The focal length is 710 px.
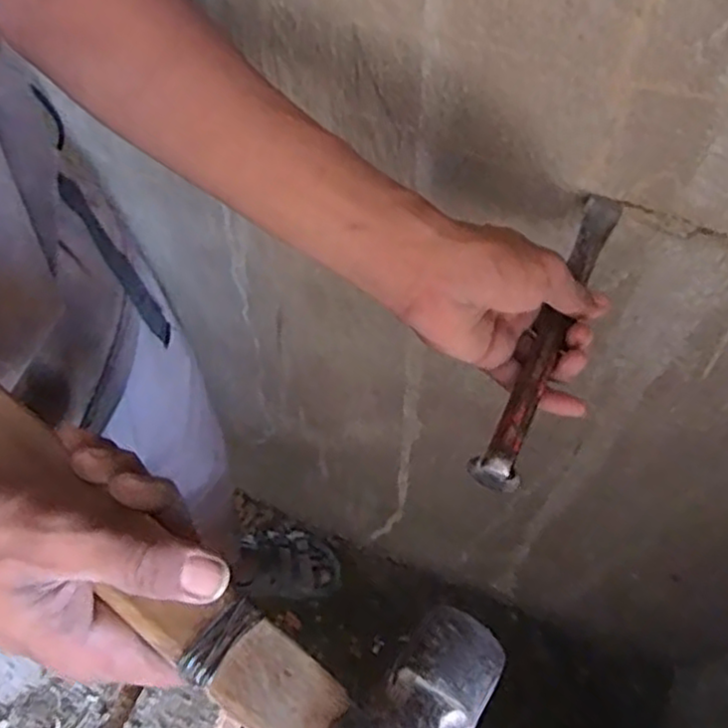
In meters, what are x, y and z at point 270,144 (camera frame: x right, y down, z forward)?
(-0.047, -0.110, 0.357)

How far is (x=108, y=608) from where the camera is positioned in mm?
259

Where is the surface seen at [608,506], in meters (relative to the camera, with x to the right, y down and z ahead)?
(0.276, 0.161, 0.804)

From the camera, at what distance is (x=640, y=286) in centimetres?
50.2

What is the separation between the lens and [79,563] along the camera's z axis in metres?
0.240

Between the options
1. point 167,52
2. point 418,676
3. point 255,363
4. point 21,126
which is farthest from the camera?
point 255,363

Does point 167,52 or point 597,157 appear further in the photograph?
point 597,157

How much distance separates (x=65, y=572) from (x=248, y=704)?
7.6 cm

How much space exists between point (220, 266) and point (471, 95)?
0.373m

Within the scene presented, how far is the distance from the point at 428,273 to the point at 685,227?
7.85 inches

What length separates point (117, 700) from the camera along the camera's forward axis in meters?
0.316

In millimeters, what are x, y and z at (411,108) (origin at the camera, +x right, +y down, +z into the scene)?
(30, -164, 458)

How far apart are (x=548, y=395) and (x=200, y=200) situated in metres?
0.399

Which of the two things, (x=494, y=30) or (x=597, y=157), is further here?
(x=597, y=157)

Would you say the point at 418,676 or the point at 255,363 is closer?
the point at 418,676

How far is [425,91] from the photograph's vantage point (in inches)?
17.41

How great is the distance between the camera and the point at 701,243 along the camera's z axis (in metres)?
0.450

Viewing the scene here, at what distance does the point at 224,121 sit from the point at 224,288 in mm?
417

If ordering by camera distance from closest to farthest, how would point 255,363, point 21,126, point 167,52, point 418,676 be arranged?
point 418,676 < point 167,52 < point 21,126 < point 255,363

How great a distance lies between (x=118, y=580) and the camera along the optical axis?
0.246 meters

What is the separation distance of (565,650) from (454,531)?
0.352 metres

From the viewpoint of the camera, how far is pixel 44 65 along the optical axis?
1.200ft

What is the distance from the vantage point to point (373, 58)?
0.439m
